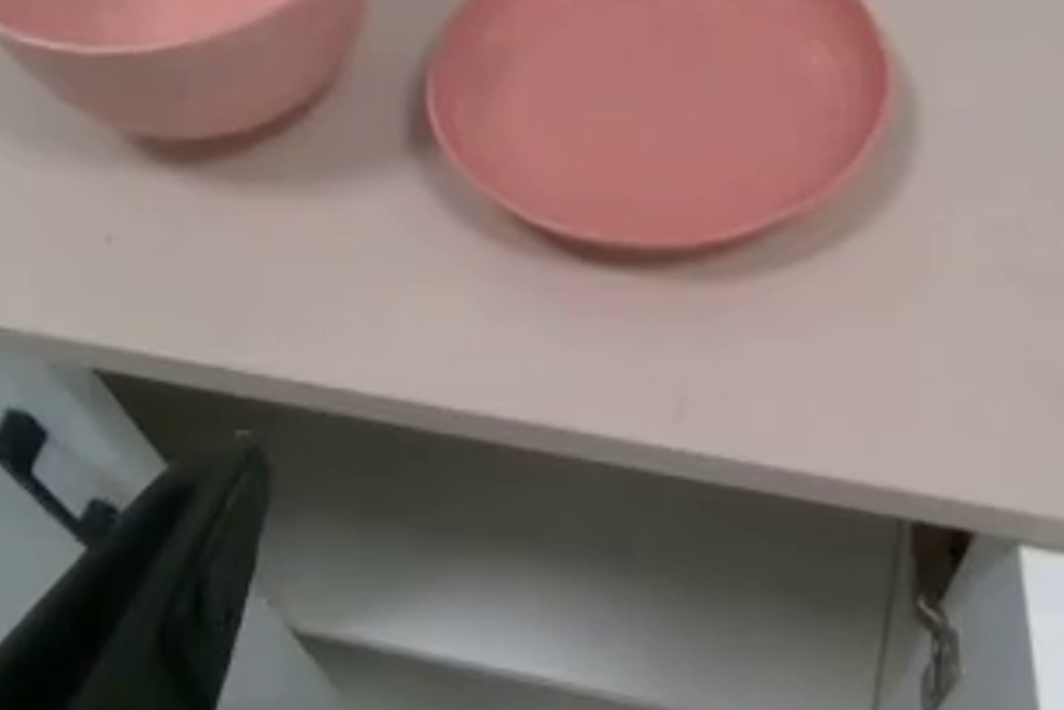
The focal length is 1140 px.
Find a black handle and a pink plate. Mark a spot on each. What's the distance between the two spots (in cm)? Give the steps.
Black handle: pixel (19, 442), depth ≈ 49.8 cm
Pink plate: pixel (663, 75), depth ≈ 41.0 cm
Gap in the image plane ≈ 31.0 cm
Depth gap = 49.8 − 41.0 = 8.8 cm
Total distance = √(gap in the image plane² + depth gap²) = √(31.0² + 8.8²) = 32.2 cm
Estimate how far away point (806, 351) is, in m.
0.353
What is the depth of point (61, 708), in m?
0.086
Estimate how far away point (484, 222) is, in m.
0.384
